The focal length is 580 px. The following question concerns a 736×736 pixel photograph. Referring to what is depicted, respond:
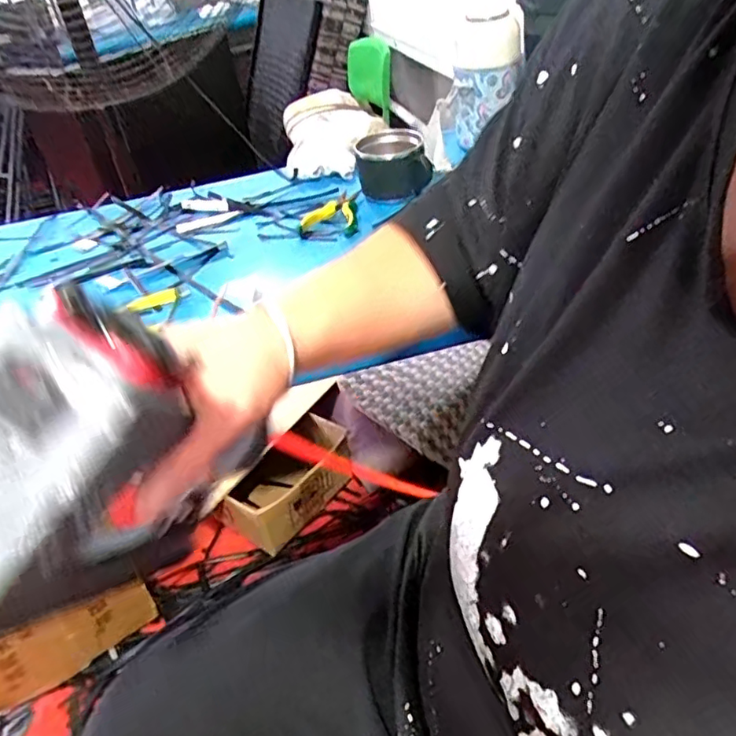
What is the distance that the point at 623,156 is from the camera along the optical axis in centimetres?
22.3

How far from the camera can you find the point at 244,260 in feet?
2.733

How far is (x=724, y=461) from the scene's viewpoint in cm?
17.2

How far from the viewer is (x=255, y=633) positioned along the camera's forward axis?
38.6 centimetres

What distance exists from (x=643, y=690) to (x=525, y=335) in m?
0.136

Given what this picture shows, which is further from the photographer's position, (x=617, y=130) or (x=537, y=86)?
(x=537, y=86)

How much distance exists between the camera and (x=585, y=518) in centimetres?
20.3

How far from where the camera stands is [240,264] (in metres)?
0.829

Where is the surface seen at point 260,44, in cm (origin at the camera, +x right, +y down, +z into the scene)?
(-45.6, -137.5, 246.2)

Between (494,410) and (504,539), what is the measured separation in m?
0.057

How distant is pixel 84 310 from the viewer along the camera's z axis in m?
0.196

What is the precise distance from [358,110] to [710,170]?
185.8 centimetres

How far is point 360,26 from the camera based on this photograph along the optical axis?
2.093 metres

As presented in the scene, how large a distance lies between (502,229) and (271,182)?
2.612 feet

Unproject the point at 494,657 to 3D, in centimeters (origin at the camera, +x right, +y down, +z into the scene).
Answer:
(5.2, 11.9, 23.8)

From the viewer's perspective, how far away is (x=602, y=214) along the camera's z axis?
0.748 ft

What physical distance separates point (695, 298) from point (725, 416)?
42mm

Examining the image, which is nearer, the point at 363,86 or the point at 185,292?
the point at 185,292

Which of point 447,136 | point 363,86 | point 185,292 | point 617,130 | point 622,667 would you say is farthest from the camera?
point 363,86

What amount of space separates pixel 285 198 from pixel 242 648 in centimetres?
77.2

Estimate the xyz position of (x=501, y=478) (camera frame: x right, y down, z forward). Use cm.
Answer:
(5.6, 4.6, 24.2)

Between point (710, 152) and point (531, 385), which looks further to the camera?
point (531, 385)

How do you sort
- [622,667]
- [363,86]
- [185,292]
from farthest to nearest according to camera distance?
[363,86], [185,292], [622,667]
